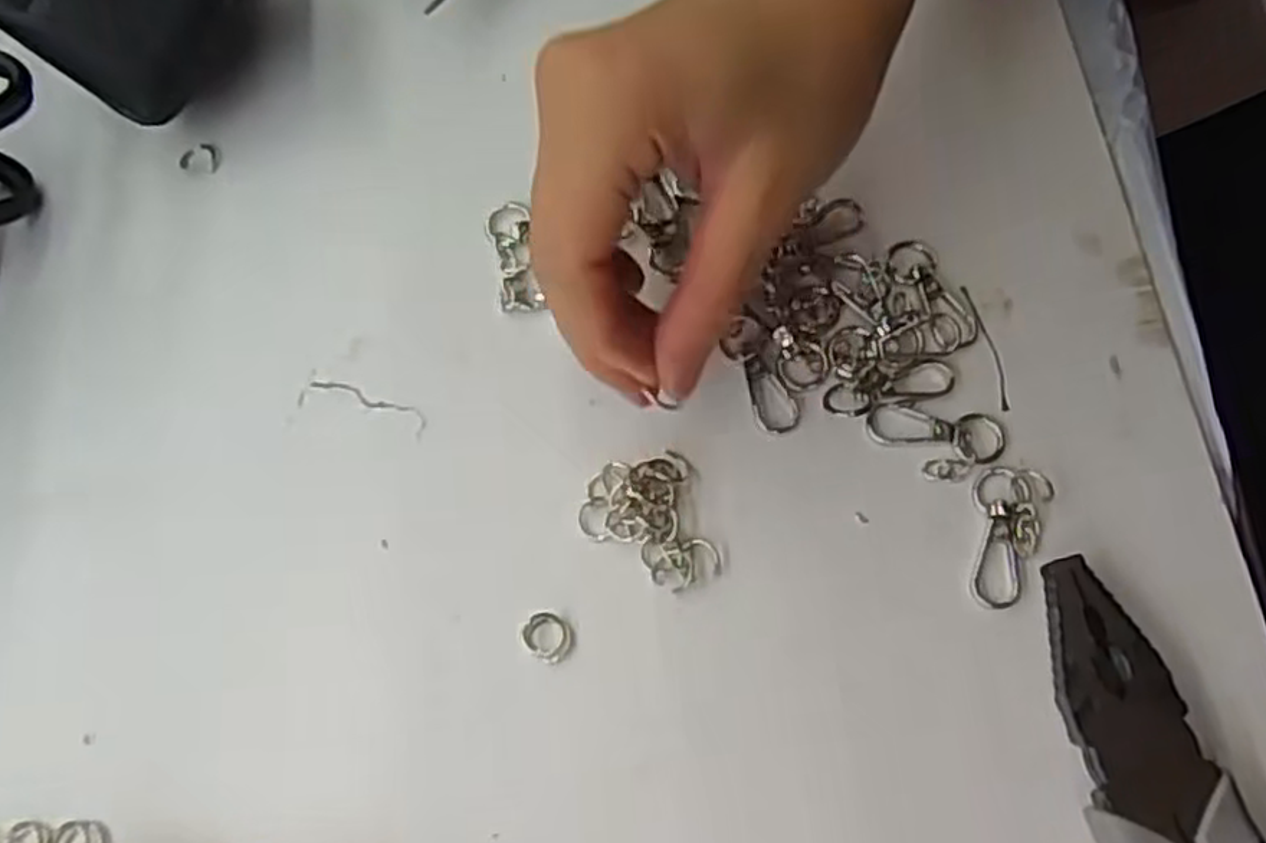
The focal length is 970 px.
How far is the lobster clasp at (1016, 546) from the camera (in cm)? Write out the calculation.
Opposite edges: (1018, 467), (983, 606)
True size ≈ 4.1 cm
Size in pixels = √((1018 - 983)² + (606 - 467)²) = 143 px
Depth = focal length · true size / size in pixels = 970 · 4.1 / 143 = 27.8 cm
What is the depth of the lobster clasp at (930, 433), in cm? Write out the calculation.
Opposite edges: (865, 426), (1005, 444)
True size ≈ 4.2 cm
Size in pixels = √((1005 - 865)² + (444 - 426)²) = 141 px
Depth = focal length · true size / size in pixels = 970 · 4.2 / 141 = 28.9 cm
